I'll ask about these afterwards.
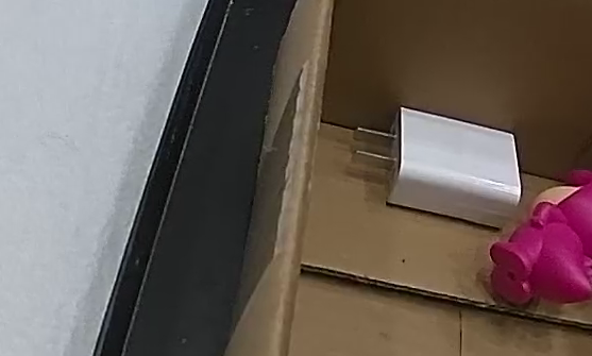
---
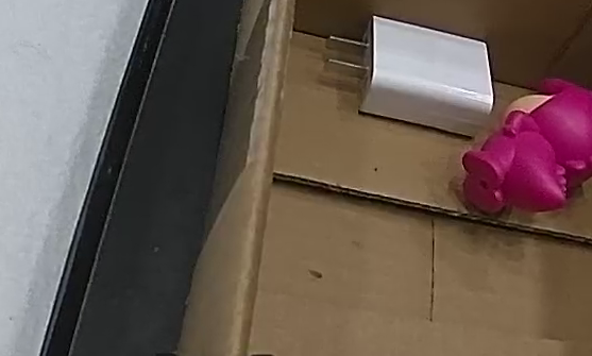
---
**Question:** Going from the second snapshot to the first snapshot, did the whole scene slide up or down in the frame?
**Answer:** down

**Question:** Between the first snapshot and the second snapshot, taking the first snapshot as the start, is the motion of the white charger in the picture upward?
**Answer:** yes

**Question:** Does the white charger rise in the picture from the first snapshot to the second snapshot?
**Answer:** yes

